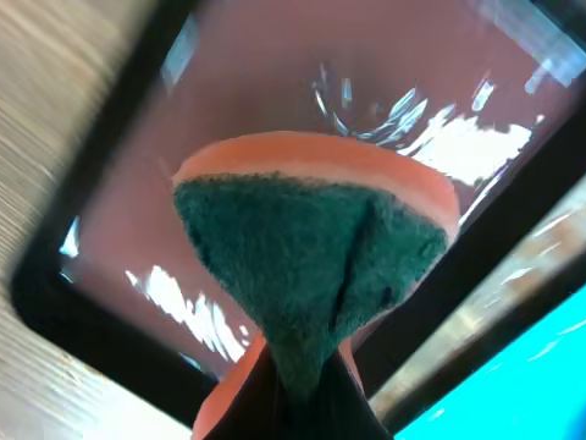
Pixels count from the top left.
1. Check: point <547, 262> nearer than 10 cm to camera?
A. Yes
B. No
B.
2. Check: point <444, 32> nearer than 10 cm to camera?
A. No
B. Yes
A.
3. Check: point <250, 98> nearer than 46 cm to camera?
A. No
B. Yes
B.
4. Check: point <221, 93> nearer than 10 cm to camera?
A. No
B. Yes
A.
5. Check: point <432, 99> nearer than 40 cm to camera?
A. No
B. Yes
B.
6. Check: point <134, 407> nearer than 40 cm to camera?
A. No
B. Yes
B.
